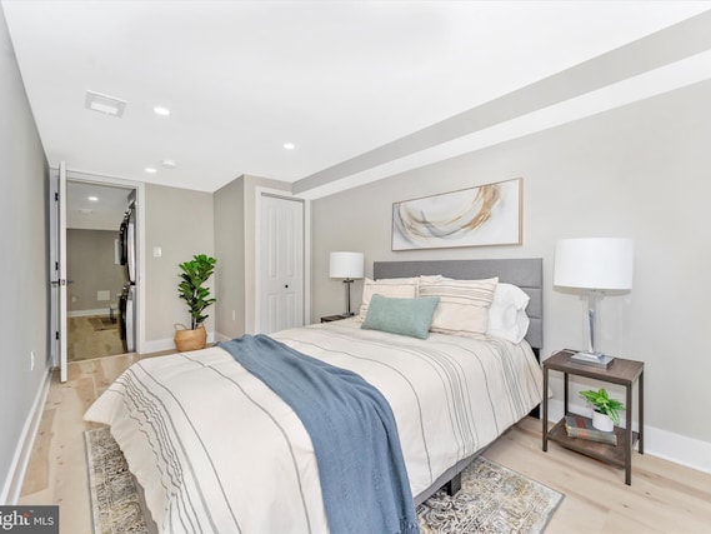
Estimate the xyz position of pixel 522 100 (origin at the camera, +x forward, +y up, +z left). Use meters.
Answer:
(2.17, 1.13, -1.14)

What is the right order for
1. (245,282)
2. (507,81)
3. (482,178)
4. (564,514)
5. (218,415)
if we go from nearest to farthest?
(218,415) → (564,514) → (507,81) → (482,178) → (245,282)

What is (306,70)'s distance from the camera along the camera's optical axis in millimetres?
2058

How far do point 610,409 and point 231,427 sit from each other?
2130mm

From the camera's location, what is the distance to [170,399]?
54.5 inches

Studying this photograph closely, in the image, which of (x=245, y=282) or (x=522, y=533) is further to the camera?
(x=245, y=282)

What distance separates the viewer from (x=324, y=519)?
1074 mm

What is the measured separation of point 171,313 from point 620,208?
519 centimetres

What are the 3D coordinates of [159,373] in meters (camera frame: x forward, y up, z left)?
(1.71, -0.53, 0.98)

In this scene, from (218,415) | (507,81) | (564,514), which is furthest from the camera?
(507,81)

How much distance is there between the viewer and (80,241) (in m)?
8.03

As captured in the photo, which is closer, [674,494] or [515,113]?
[674,494]

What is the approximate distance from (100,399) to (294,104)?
2.27 m

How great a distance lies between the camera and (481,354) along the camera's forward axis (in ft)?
6.43

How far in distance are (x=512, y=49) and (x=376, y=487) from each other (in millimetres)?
2262

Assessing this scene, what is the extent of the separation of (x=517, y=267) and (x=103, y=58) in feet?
9.91

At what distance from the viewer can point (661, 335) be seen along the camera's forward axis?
1.91 metres

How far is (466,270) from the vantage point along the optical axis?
9.24 ft

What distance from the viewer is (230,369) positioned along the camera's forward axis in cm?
167

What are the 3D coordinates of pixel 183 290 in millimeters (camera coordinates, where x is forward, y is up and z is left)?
(4643, -324, 2341)

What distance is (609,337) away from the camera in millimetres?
2120

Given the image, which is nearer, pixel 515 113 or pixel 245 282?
pixel 515 113

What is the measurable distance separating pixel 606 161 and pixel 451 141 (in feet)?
3.57
